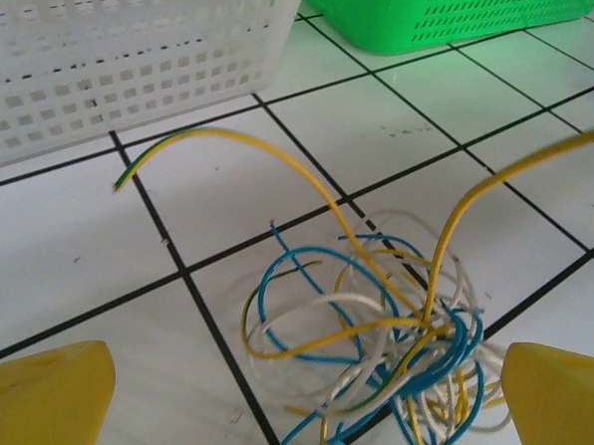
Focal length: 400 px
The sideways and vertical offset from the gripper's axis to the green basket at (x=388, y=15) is 63 mm to the right and 79 mm up.
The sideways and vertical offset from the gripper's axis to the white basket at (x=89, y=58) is 102 mm to the left and 59 mm up.
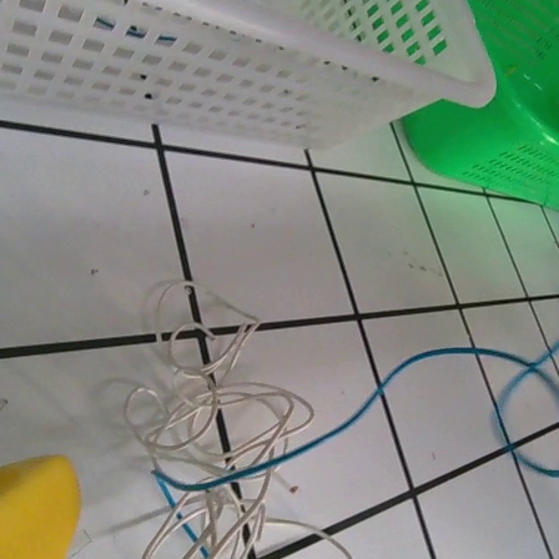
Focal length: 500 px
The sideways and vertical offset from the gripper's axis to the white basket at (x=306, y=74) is 5 mm to the left and 66 mm up.
